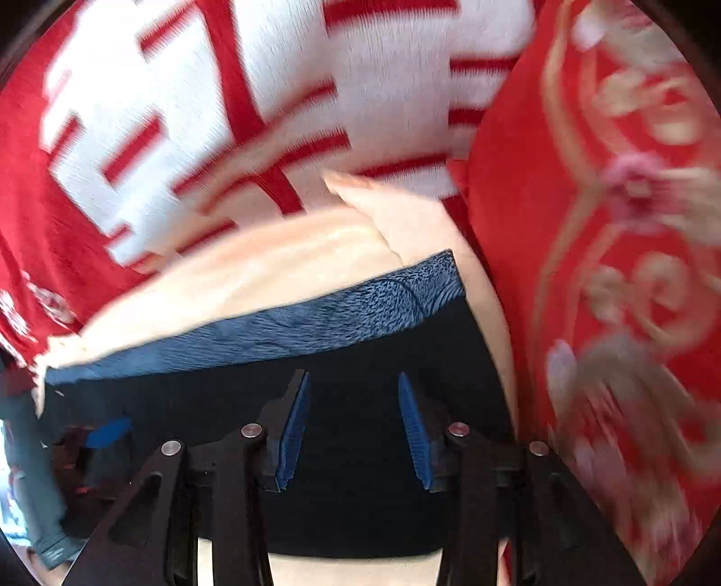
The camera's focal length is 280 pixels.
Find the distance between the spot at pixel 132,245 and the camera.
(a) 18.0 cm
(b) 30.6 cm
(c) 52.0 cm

a

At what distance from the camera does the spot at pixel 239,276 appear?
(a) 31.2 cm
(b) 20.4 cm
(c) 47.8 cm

b

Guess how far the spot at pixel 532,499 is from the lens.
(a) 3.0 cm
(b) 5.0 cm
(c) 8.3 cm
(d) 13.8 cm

b

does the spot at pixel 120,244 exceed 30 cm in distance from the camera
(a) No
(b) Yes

a

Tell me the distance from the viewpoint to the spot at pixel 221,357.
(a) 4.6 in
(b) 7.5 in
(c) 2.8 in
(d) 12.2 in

b

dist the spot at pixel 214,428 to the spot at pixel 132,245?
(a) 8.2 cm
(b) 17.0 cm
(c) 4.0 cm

b

